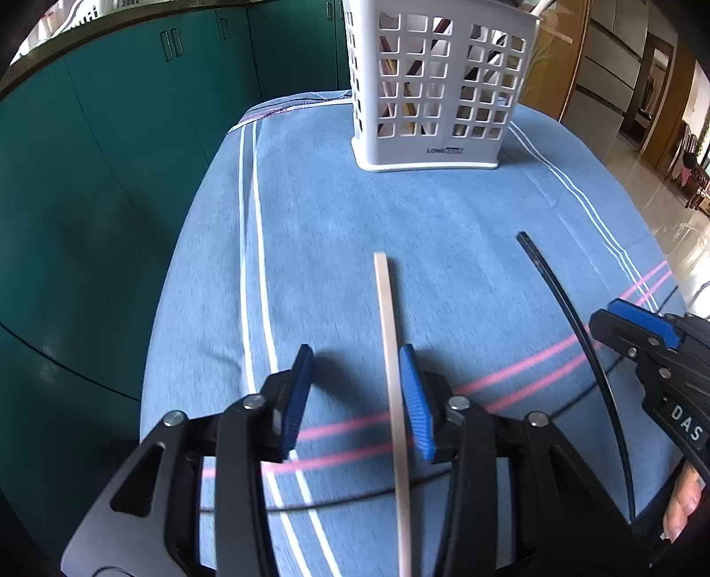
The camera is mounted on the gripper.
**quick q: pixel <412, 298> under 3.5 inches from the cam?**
nope

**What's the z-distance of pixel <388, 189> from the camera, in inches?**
7.9 inches

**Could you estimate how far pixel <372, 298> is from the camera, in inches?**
5.8 inches

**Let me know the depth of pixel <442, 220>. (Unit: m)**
0.184 meters

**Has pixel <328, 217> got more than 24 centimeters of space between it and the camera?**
nope

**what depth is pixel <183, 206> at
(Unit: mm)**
646 millimeters

